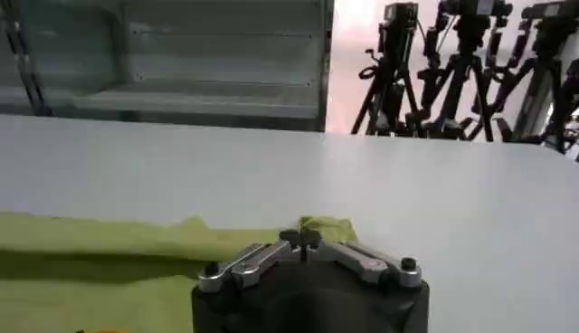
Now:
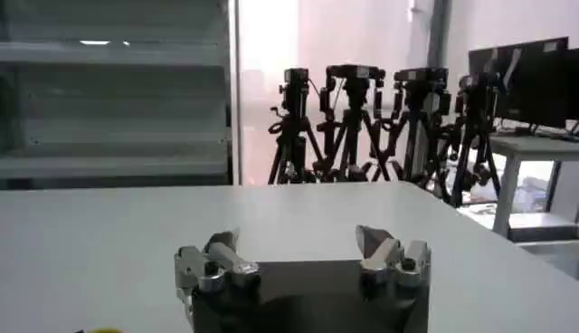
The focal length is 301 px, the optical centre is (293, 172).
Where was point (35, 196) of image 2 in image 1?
[156, 130]
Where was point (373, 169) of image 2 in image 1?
[473, 126]
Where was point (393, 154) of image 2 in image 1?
[500, 110]
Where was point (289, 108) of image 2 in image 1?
[386, 50]
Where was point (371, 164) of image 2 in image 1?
[472, 120]
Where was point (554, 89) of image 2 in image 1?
out of view
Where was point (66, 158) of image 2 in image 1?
[167, 94]
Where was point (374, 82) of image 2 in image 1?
[494, 21]
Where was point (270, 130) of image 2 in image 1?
[361, 75]
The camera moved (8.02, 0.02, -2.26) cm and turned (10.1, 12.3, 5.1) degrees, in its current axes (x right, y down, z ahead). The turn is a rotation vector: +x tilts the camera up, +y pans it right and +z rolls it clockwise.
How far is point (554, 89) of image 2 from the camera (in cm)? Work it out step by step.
Match in image 1: out of view, so can't triangulate
Estimated depth ≈ 121.5 cm
